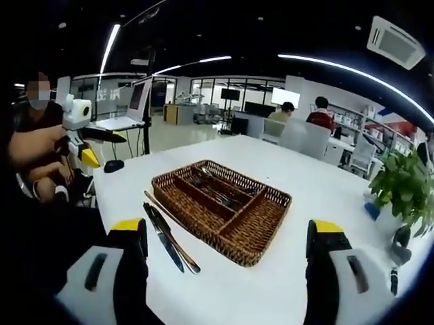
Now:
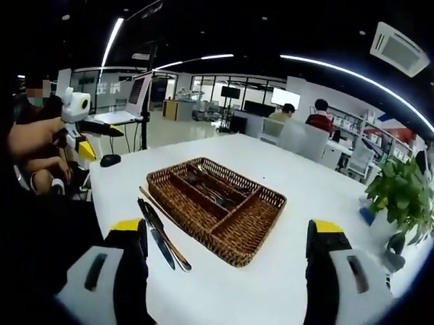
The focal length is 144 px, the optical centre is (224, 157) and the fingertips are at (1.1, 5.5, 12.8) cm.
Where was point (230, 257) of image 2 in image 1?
[238, 257]
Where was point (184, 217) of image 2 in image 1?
[191, 219]
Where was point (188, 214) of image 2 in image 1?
[195, 217]
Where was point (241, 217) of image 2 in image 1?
[248, 217]
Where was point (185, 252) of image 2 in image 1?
[193, 254]
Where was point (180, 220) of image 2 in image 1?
[187, 223]
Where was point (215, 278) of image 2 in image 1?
[224, 279]
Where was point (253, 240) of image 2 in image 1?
[260, 240]
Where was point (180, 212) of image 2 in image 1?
[186, 215]
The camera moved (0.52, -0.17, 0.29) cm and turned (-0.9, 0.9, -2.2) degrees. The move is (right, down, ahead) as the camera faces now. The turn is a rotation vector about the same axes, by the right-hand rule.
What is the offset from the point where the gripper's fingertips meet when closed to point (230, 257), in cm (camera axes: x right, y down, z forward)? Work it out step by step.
Same point in image 1: (238, 257)
Lens distortion: too large to triangulate
Estimated depth ~ 22.6 cm
Right of the camera ~ 1.1 cm
Down from the camera ~ 19.2 cm
Offset = (right, down, depth) - fingertips = (1.1, 19.2, 22.6) - (1.1, 5.5, 12.8) = (0.0, 13.7, 9.8) cm
Between the fingers? no
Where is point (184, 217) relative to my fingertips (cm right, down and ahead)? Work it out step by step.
Same point in image 1: (191, 219)
Lens distortion: small
Without the rotation = (191, 219) rotated by (0.9, -0.9, 2.2) degrees = (187, 215)
Disparity in x = 187 - 184 = 3 px, too small to triangulate
Estimated depth ~ 28.1 cm
Right of the camera ~ -8.6 cm
Down from the camera ~ 12.8 cm
Offset = (right, down, depth) - fingertips = (-8.6, 12.8, 28.1) - (1.1, 5.5, 12.8) = (-9.7, 7.3, 15.3) cm
Between the fingers? no
